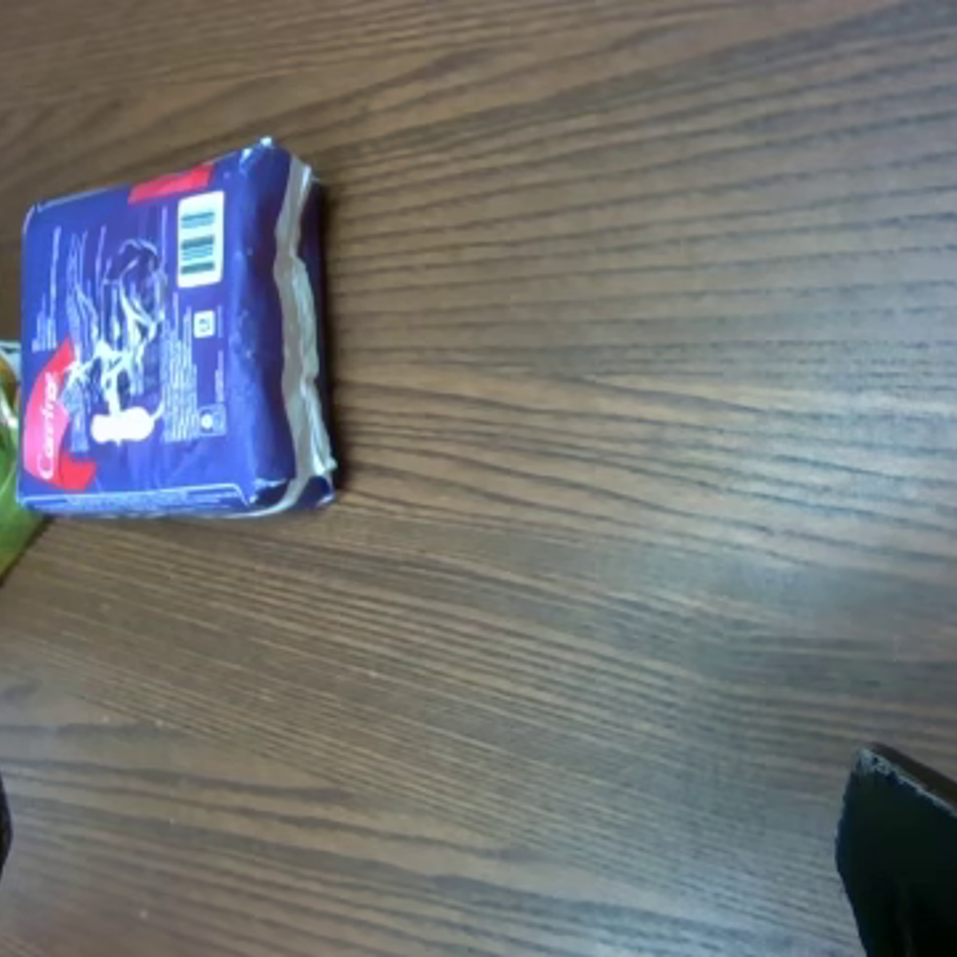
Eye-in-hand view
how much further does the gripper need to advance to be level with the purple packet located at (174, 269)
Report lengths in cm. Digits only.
23.6
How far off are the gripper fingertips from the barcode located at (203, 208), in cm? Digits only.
25.6
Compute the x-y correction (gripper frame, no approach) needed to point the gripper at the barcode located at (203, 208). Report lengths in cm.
left: 7.7, then up: 3.1
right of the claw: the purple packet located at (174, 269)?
No
